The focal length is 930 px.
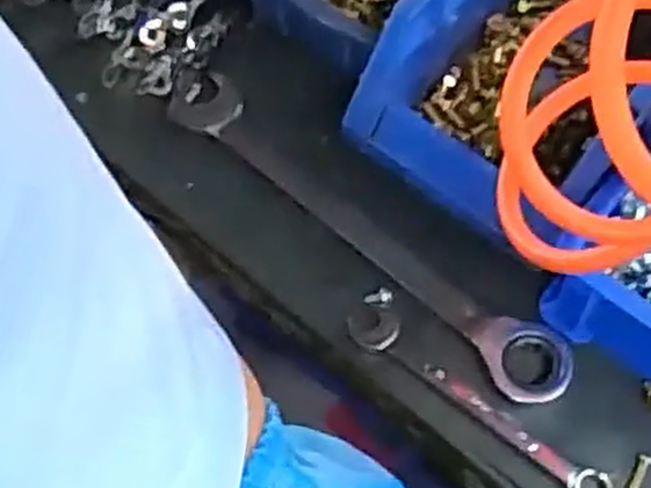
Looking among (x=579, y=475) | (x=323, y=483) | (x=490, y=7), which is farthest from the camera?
(x=490, y=7)

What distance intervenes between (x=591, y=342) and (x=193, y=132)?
21.3cm

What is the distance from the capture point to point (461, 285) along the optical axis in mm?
420

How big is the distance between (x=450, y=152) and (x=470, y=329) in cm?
7.8

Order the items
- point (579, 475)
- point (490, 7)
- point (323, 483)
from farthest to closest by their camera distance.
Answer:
point (490, 7), point (579, 475), point (323, 483)

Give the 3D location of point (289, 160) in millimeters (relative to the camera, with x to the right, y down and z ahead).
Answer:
(-17, -40, 445)

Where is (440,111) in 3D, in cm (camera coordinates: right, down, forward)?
(5.5, -6.4, 44.4)

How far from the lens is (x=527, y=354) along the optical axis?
0.400 m

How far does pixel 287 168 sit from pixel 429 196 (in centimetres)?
7.2

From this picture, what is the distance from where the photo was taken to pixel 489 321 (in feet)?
1.329

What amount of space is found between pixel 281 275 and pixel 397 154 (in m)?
0.077

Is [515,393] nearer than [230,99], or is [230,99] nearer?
[515,393]

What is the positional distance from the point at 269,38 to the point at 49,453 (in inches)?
12.02

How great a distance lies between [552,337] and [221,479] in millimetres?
205

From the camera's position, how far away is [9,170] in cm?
19.7

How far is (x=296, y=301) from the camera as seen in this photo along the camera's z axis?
0.420m

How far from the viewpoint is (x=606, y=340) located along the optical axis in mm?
400

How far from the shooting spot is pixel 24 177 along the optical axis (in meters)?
0.201

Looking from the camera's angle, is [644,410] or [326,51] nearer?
[644,410]

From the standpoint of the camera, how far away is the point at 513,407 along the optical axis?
0.389m

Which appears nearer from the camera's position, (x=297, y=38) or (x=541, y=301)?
(x=541, y=301)

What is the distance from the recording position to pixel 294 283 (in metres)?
0.426

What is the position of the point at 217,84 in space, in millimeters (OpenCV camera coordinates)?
(-54, -80, 467)
